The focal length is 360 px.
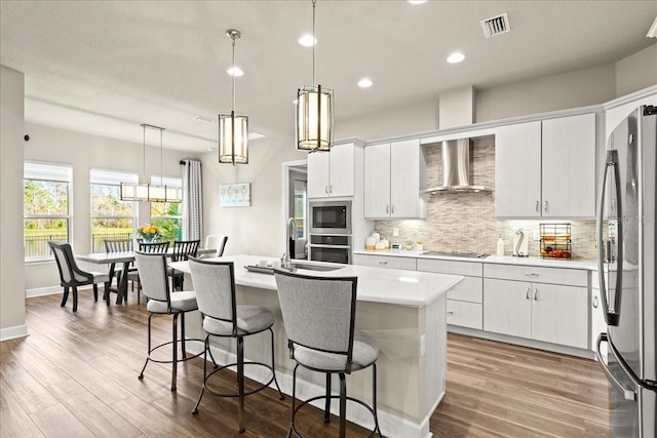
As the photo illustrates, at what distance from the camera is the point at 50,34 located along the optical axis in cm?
305

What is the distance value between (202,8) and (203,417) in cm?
294

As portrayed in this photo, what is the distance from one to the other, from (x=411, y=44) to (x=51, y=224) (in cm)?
660

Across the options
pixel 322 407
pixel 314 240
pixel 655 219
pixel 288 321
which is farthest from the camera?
pixel 314 240

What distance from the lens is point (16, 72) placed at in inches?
151

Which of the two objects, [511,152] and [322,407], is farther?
[511,152]

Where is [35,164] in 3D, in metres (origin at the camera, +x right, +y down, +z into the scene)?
(-4.95, -0.92, 6.00)

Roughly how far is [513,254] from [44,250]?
24.3 feet

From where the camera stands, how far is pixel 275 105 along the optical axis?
196 inches

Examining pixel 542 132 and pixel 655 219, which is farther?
pixel 542 132

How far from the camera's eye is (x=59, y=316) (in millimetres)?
4742

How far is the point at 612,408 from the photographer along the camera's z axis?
186 centimetres

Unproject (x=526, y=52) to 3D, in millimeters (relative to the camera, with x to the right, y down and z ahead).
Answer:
(1881, -1583, 3385)

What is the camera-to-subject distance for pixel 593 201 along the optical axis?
11.3 ft

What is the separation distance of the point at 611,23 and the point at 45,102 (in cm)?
645

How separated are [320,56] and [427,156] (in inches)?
80.5

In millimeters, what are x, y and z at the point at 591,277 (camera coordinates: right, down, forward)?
(2414, 537, 3260)

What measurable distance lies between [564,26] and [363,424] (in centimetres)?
342

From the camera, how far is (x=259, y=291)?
285cm

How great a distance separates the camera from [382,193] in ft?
15.9

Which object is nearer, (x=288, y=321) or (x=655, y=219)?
(x=655, y=219)

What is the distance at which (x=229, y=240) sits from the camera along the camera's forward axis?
7699 mm

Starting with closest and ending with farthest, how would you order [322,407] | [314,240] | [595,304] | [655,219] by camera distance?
[655,219] → [322,407] → [595,304] → [314,240]
